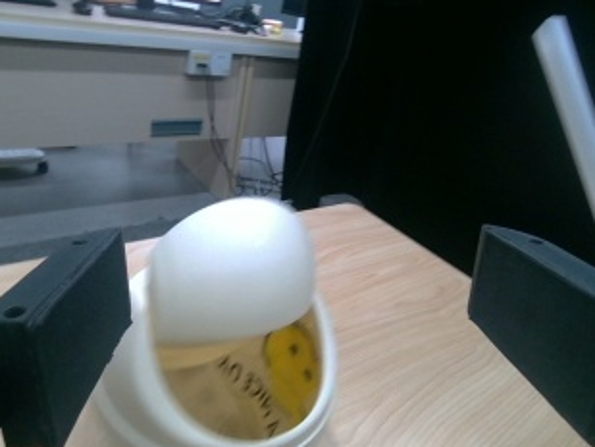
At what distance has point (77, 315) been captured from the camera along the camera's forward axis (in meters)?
0.07

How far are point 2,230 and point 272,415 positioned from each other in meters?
1.49

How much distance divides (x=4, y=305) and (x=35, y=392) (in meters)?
0.01

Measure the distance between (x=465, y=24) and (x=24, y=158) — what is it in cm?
174.8

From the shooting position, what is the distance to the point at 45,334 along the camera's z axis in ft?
0.20

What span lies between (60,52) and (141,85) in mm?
277

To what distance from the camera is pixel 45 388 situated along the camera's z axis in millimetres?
61

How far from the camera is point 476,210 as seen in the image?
133.3 cm

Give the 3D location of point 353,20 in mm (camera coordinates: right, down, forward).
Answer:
(181, -674, 1405)

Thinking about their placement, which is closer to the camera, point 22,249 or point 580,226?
point 580,226

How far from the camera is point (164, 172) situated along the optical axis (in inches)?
81.25

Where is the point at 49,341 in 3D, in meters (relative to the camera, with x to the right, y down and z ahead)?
(-0.039, 0.019, 0.062)

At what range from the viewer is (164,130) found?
1.57 m

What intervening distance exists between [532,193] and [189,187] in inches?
54.88

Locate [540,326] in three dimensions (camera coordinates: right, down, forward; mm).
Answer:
(45, 19, 82)

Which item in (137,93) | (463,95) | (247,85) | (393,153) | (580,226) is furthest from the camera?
(247,85)

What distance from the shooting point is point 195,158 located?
2052mm

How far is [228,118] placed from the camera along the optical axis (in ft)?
5.61

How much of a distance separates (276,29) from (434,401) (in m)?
1.87

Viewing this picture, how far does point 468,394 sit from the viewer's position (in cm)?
43.7

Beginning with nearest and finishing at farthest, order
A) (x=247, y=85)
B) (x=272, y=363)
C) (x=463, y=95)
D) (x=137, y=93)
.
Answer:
1. (x=272, y=363)
2. (x=463, y=95)
3. (x=137, y=93)
4. (x=247, y=85)

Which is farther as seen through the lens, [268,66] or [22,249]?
[268,66]

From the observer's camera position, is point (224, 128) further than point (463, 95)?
Yes
